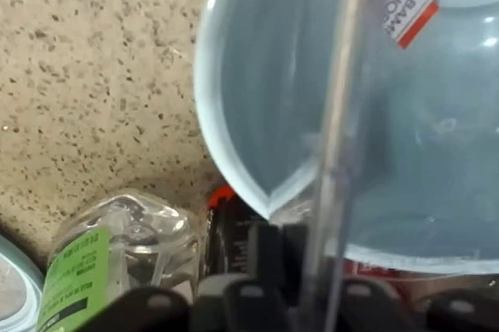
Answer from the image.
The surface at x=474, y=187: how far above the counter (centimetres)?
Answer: 6.6 centimeters
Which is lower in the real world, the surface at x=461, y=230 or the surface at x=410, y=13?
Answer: the surface at x=410, y=13
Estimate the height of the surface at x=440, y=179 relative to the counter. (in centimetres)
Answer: 6.2 centimeters
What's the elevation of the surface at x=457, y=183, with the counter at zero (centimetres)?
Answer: 6.4 centimeters
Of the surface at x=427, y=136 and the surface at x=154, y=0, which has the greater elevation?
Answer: the surface at x=427, y=136
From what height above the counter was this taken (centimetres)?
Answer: 21.3 centimeters
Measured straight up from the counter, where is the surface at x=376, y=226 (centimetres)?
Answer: 8.3 centimeters
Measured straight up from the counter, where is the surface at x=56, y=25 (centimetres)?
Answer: 0.0 centimeters
